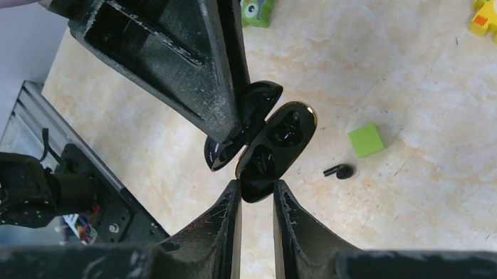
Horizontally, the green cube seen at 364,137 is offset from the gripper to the right.
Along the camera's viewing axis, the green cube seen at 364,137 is 28.1 cm out.
